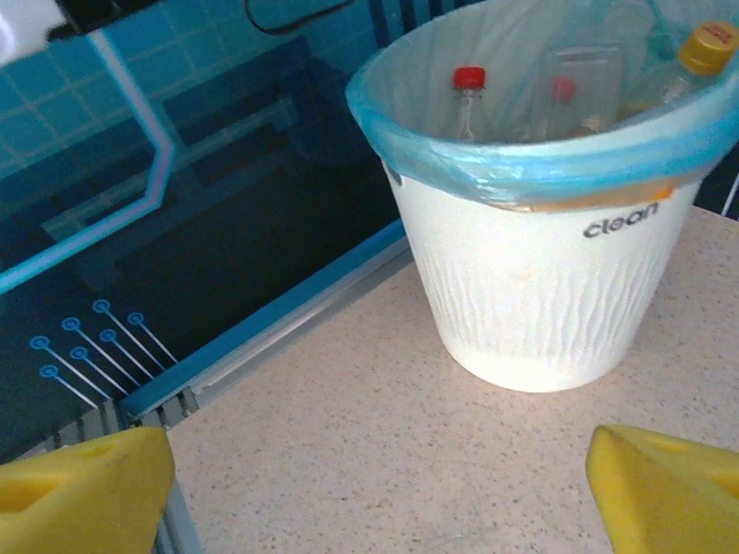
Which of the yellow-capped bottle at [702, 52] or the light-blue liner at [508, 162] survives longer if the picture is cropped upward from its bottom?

the yellow-capped bottle

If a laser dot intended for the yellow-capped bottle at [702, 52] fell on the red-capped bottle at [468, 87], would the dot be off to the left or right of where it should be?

left

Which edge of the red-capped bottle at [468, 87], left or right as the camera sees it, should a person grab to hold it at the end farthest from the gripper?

right

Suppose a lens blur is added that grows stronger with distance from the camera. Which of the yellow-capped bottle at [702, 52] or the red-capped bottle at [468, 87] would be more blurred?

the red-capped bottle

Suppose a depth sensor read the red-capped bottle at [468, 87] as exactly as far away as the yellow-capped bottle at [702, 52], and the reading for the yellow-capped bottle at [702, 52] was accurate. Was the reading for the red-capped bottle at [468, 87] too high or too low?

too low

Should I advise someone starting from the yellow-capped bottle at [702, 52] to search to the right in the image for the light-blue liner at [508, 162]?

no

